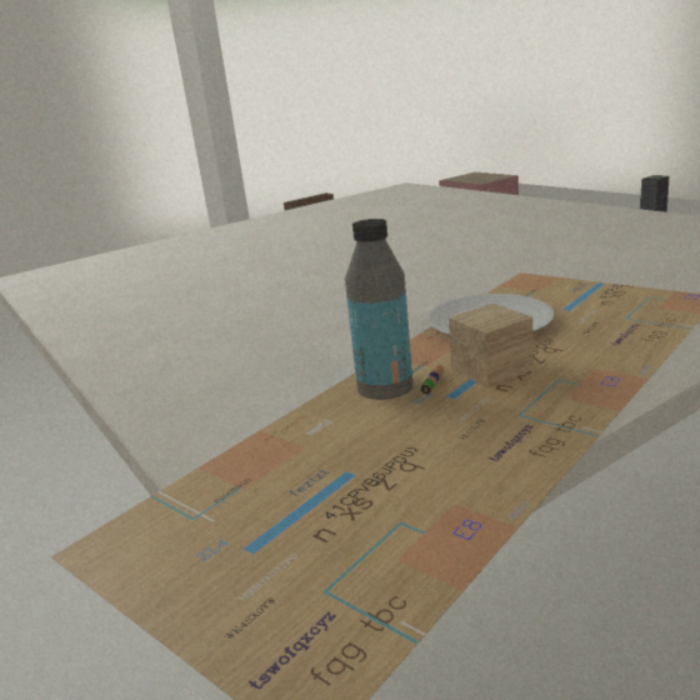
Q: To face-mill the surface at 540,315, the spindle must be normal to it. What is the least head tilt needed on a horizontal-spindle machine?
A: Approximately 69°.
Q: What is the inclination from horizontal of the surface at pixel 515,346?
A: Approximately 90°.
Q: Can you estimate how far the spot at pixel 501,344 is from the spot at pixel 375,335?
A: Approximately 116 millimeters.
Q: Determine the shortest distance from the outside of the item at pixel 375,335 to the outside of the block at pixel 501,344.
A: Approximately 44 millimeters.
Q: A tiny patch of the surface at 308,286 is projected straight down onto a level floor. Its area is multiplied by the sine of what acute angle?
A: Approximately 90°.
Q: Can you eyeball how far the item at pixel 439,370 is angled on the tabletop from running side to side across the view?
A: Approximately 68°.
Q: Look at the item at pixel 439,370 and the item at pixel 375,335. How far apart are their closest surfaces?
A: Approximately 11 millimeters.
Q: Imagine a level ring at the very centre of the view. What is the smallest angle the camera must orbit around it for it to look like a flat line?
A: Approximately 23°.
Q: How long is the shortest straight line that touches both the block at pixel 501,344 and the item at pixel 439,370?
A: Approximately 12 millimeters.
